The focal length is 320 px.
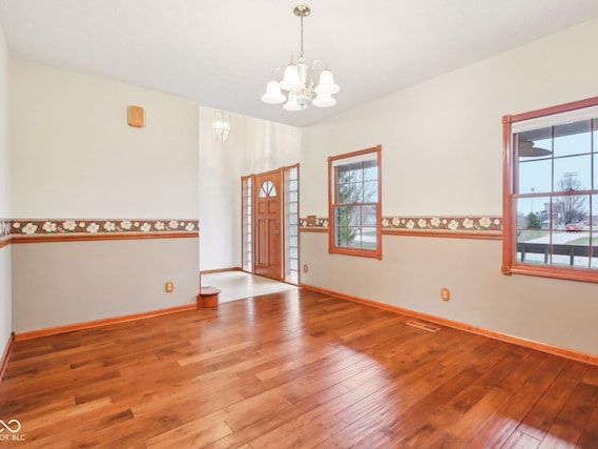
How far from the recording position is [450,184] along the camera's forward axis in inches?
125

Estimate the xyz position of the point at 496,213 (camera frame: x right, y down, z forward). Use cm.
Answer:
(180, -10, 283)

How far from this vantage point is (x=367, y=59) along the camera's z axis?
9.61 ft

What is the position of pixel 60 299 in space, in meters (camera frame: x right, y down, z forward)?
(-2.30, 0.72, 3.20)

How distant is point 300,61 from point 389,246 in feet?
7.82

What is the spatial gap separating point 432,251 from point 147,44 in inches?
130

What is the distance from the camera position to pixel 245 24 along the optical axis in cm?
245

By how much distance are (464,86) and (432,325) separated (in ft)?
7.90

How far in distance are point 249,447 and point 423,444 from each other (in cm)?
83

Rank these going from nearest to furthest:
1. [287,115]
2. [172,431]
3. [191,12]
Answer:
[172,431], [191,12], [287,115]

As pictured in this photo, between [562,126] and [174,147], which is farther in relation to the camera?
[174,147]

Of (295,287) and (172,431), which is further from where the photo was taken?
(295,287)

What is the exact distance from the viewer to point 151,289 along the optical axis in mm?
3697

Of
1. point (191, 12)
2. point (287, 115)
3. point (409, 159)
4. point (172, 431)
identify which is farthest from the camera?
point (287, 115)

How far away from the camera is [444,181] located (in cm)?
324

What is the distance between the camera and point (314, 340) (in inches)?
113

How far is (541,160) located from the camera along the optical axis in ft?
8.58

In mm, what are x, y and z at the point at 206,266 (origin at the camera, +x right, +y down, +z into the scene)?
(-1888, 864, 6668)

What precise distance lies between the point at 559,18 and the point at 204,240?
6.10 m

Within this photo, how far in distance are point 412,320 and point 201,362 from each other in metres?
2.18

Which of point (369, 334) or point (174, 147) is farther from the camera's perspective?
point (174, 147)

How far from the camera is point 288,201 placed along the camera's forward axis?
5.78 metres

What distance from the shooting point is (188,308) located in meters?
3.94
